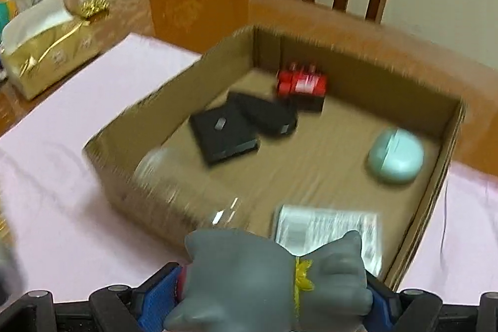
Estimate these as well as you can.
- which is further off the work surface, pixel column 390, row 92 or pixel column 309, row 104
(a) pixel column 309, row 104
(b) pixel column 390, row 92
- b
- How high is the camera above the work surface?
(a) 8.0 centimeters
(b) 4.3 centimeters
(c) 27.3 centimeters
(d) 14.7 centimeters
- c
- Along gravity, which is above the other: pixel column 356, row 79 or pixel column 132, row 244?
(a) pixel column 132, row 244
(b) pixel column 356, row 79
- b
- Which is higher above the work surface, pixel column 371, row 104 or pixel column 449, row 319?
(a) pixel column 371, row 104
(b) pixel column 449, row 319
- b
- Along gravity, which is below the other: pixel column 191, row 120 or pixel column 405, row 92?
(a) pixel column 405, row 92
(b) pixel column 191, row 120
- b
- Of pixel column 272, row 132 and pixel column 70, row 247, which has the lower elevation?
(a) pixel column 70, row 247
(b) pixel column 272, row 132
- a
